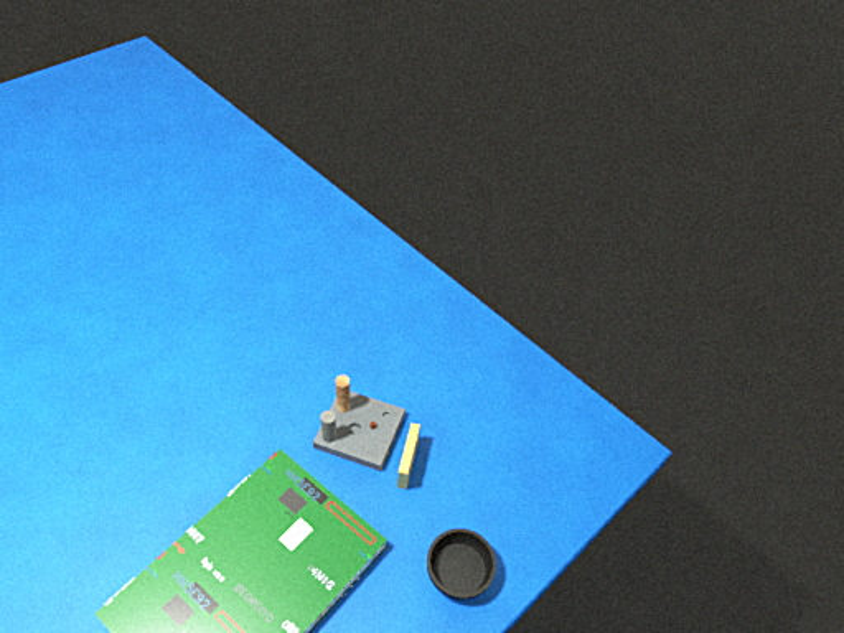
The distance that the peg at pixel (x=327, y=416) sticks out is 3.8 cm.
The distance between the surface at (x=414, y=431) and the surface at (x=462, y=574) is 14.6 cm.
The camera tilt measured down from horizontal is 50 deg.
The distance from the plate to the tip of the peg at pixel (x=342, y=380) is 4.9 cm.
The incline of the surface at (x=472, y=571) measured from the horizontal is 0 deg.
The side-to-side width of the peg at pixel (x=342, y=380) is 1.5 cm.
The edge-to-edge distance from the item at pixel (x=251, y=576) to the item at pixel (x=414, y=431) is 5.3 cm.
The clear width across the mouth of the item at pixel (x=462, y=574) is 5.8 cm.
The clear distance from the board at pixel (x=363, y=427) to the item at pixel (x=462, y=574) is 9.6 cm.
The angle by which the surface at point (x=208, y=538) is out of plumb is 90 deg.
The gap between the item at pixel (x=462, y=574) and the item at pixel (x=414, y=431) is 6.4 cm.
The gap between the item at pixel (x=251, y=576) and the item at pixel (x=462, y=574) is 4.0 cm.
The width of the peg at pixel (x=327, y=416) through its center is 1.5 cm.
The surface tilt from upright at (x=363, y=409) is 90 deg.
